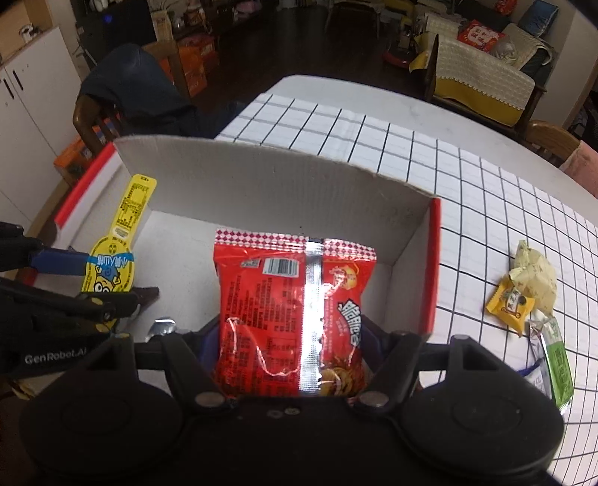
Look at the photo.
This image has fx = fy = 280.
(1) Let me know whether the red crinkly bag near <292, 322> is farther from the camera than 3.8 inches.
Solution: yes
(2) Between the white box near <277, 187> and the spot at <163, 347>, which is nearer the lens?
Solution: spot at <163, 347>
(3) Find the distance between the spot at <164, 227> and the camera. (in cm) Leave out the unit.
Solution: 28.1
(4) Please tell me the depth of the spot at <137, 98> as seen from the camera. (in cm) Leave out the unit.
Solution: 53.7
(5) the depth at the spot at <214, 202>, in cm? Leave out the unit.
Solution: 25.2
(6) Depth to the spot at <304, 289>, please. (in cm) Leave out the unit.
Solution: 13.6
